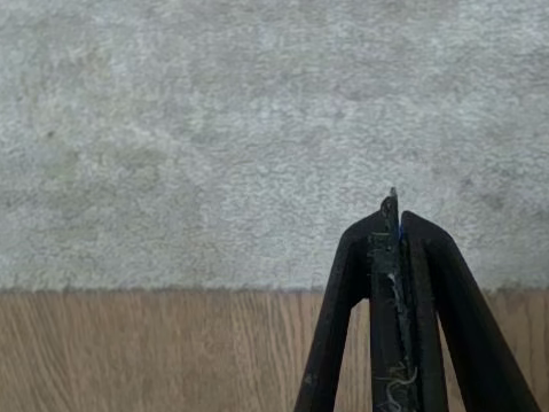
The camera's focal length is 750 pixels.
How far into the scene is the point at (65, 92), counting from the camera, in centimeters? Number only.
47.9

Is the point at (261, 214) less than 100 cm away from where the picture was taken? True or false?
True.

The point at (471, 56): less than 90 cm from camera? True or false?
True.

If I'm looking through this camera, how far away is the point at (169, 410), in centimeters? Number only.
56.2

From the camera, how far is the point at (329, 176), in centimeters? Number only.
47.9

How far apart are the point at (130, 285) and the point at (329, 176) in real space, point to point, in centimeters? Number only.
15.9

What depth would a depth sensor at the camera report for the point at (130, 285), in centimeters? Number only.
52.0

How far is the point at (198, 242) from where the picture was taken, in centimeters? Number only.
50.3

